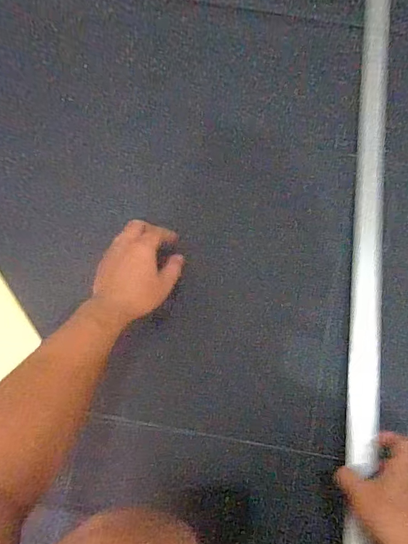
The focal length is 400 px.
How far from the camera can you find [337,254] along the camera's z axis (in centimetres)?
56.6

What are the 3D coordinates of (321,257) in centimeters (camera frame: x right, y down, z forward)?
(17.7, -1.7, 57.8)

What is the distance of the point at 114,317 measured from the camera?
1.443ft

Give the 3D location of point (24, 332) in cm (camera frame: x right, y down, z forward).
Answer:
(-23.9, 9.0, 59.1)

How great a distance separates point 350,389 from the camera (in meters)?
0.472

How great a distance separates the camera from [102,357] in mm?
415

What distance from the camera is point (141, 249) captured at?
0.500 meters

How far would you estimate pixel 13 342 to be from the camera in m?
0.586

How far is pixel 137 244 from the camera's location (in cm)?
49.9

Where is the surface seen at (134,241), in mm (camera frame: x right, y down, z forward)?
(-76, -31, 500)

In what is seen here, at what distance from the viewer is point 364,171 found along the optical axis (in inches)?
22.23

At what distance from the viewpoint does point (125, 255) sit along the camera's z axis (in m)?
0.483
